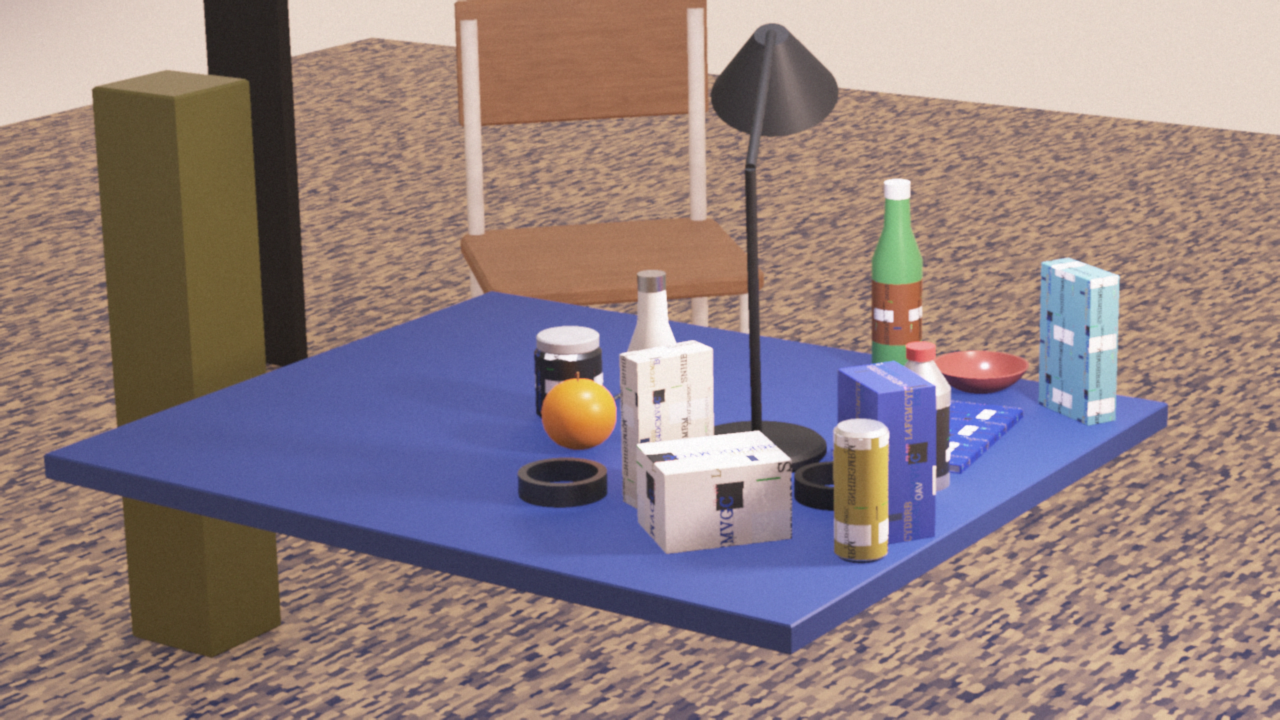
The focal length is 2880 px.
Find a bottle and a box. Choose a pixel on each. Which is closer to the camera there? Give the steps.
Bottle: at (896, 281), depth ≈ 338.5 cm
Box: at (714, 492), depth ≈ 285.0 cm
Depths: 285.0 < 338.5
Closer to the camera: box
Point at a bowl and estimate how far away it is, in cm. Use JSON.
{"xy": [981, 370], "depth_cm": 340.9}
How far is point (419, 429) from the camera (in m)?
3.263
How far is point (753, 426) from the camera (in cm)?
312.6
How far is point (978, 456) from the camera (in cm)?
312.2
